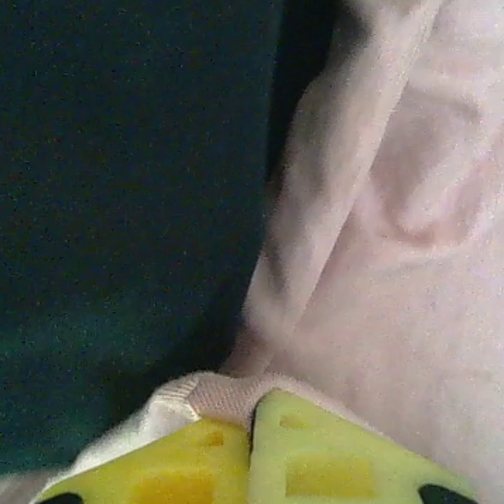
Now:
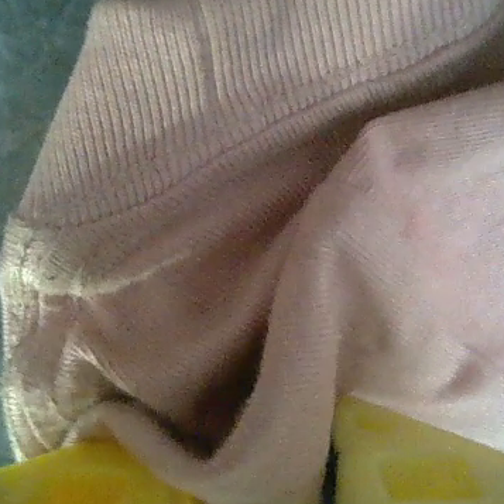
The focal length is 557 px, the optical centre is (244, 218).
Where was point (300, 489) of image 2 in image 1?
out of view
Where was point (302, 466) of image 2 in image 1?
out of view
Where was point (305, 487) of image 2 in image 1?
out of view
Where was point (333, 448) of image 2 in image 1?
on the gripper
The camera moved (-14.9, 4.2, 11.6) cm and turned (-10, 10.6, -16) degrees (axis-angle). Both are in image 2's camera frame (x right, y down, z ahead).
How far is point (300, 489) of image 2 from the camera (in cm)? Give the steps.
In image 1: out of view, so can't triangulate
Estimated depth ≈ 7.6 cm
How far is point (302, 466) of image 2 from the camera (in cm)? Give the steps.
In image 1: out of view, so can't triangulate
Estimated depth ≈ 7.6 cm
